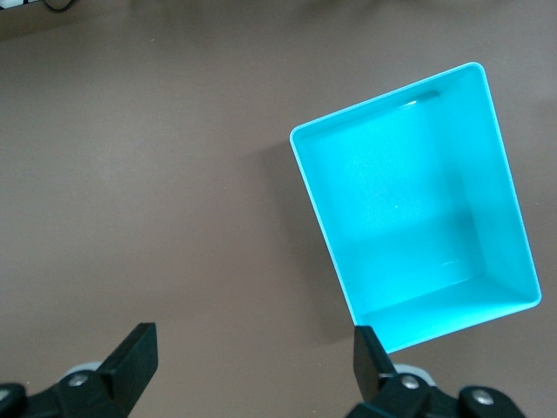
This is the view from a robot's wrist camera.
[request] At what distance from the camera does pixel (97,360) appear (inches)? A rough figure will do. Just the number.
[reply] 22
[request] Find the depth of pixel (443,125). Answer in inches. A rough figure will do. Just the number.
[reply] 19
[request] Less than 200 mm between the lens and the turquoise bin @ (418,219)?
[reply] No.
